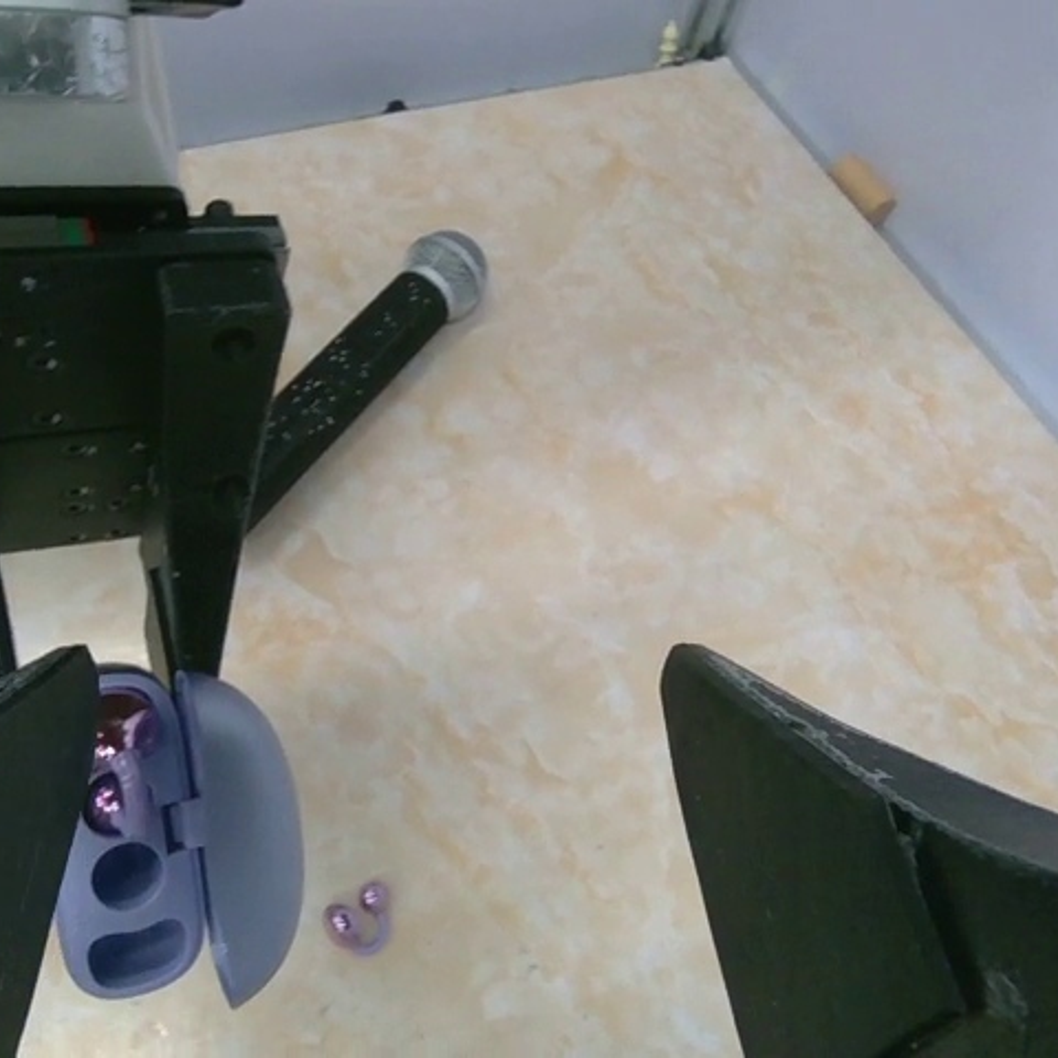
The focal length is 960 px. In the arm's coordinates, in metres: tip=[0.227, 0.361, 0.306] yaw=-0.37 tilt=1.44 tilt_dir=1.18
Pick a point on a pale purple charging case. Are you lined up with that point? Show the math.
Pale purple charging case: pixel (188, 880)
Going straight down, the gripper lands at: (303, 964)
Error right in the picture ≈ -0.029 m
Error up in the picture ≈ -0.021 m, ignoring height (the point only appears above the landing spot because of the viewpoint)
Picture right, in the arm's axes = (cos(yaw), sin(yaw)) = (cos(-0.37), sin(-0.37)) = (0.932, -0.362)
Picture up, in the arm's axes = (-sin(yaw), cos(yaw)) = (0.362, 0.932)
Move = error right × picture right + error up × picture up = -0.029 × (0.932, -0.362) + (-0.021) × (0.362, 0.932) = (-0.035, -0.009) m
New position = tip + move = (0.227, 0.361) + (-0.035, -0.009) = (0.192, 0.352) m
Length of the move = √((-0.035)² + (-0.009)²) = 0.036 m
Lined up (within 0.02 m)? 0.036 ≥ 0.02, so no
